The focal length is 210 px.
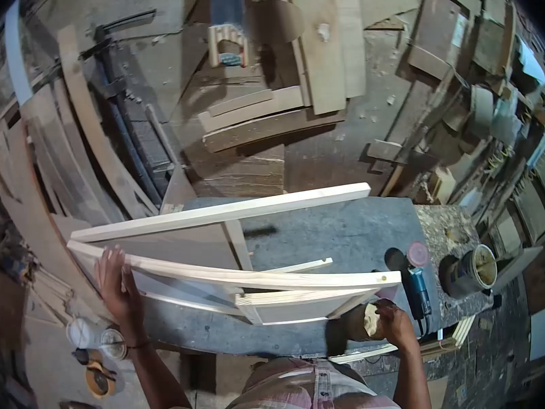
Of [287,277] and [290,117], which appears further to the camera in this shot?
[290,117]

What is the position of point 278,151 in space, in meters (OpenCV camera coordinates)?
(0.029, -0.238, 0.942)

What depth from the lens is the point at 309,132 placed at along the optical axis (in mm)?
846

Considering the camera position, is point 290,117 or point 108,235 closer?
point 108,235

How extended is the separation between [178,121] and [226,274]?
2.481 feet

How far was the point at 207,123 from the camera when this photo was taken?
671 mm

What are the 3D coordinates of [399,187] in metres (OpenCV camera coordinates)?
(0.896, -0.123, 1.303)

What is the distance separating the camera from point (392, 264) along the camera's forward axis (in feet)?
2.214

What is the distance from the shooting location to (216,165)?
1.054m

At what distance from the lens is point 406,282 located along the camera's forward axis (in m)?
0.618

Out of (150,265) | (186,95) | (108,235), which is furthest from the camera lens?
(186,95)

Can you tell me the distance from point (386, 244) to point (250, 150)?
2.303 feet

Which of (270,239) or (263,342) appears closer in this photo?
(263,342)

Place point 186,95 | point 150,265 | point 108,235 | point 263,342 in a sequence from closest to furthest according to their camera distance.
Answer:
point 150,265, point 108,235, point 263,342, point 186,95

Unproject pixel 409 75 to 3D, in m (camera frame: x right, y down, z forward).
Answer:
(0.540, -0.506, 0.585)

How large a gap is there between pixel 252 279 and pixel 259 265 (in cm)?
43.2

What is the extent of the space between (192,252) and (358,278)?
53.4 cm

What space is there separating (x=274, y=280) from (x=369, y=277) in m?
0.148

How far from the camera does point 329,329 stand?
601mm

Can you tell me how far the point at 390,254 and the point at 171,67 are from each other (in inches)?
42.16

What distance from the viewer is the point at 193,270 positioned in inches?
11.65

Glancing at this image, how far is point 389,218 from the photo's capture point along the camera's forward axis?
2.632ft

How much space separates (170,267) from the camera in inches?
11.73
